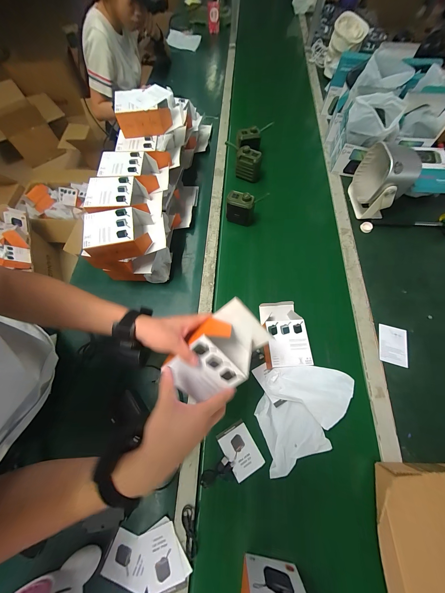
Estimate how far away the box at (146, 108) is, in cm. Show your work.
Edges: (114, 106), (176, 106)
Actual span ≈ 17.3 cm
Span in the image = 176 − 114 = 62 px
Focal length ≈ 210 px
Distance = focal length × actual span / span in the image = 210 × 17.3 / 62 = 58.6 cm
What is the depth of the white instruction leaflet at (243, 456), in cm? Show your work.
Edges: (227, 429), (252, 474)
Actual span ≈ 11.7 cm
Span in the image = √((252 − 227)² + (474 − 429)²) = 51 px
Distance = focal length × actual span / span in the image = 210 × 11.7 / 51 = 48.2 cm
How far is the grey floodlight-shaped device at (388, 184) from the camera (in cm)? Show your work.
Edges: (354, 215), (417, 152)
Actual span ≈ 27.6 cm
Span in the image = √((417 − 354)² + (215 − 152)²) = 89 px
Distance = focal length × actual span / span in the image = 210 × 27.6 / 89 = 65.1 cm
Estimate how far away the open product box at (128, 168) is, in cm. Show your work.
Edges: (101, 157), (168, 180)
Actual span ≈ 20.2 cm
Span in the image = √((168 − 101)² + (180 − 157)²) = 71 px
Distance = focal length × actual span / span in the image = 210 × 20.2 / 71 = 59.7 cm
